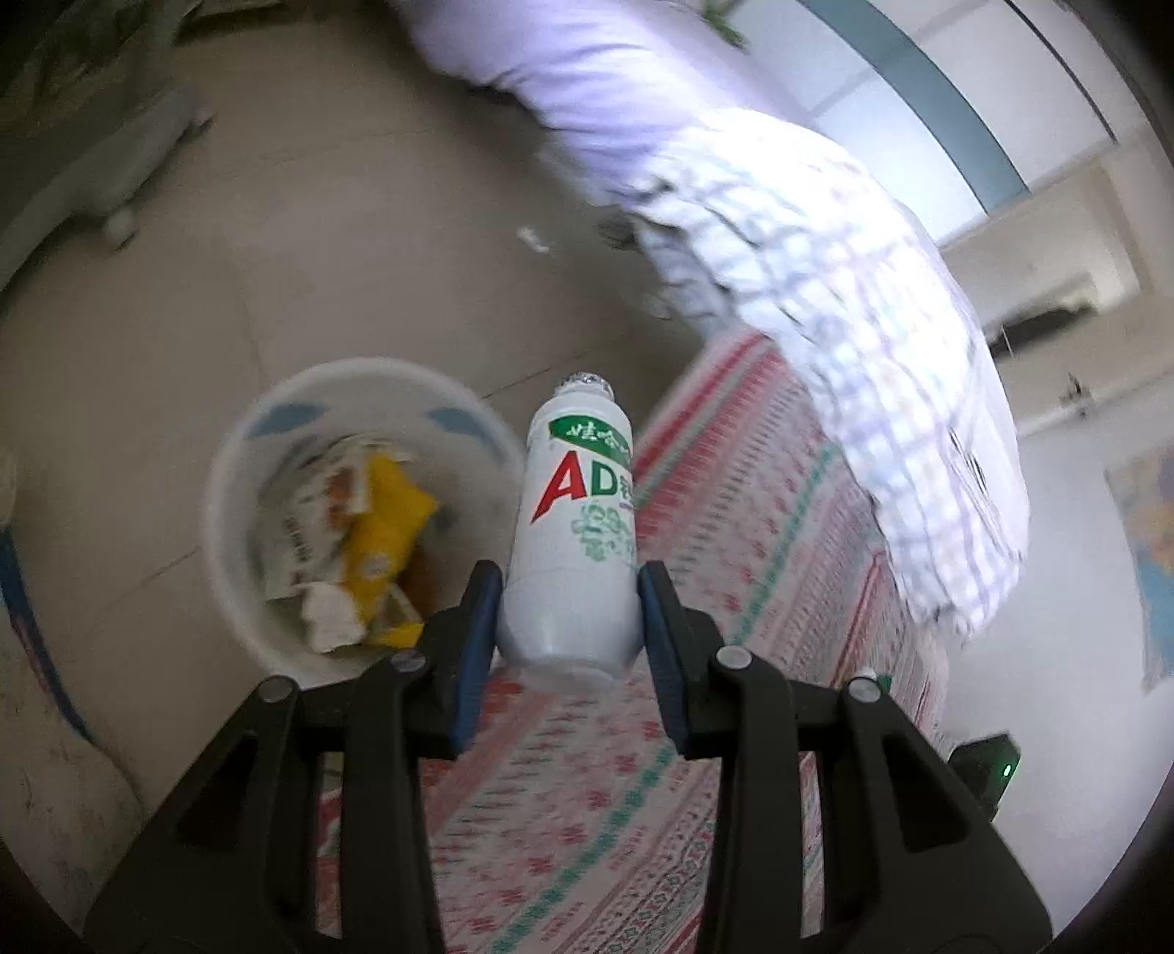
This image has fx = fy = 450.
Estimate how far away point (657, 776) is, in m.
0.23
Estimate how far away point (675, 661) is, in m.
0.08
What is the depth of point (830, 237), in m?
0.35
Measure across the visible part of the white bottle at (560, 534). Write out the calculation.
Real size ≈ 3.0 cm
Opposite edges: (516, 534), (634, 534)
Apparent size = 634 - 516 = 118 px
